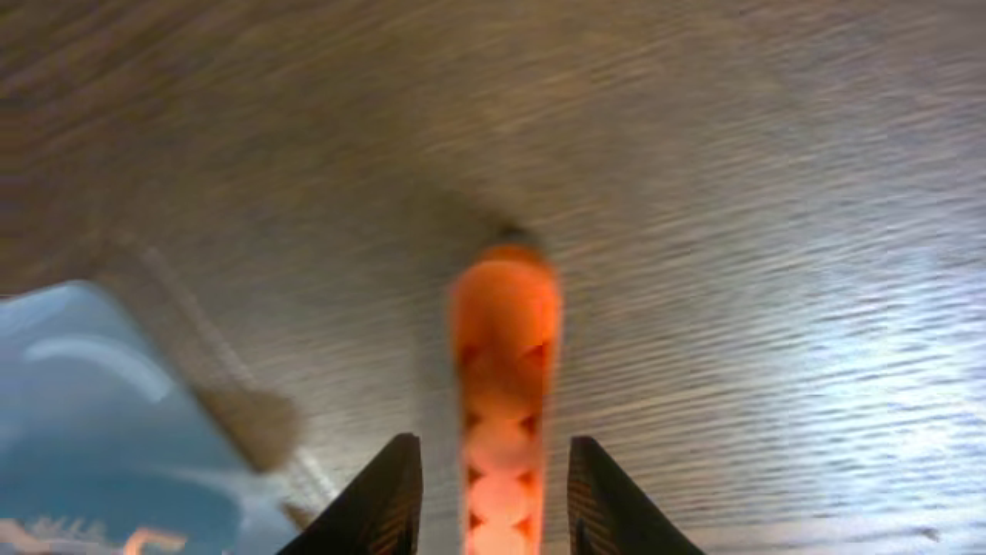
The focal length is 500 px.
Cam-frame TCP up/down to face the orange strip at (507,387): up
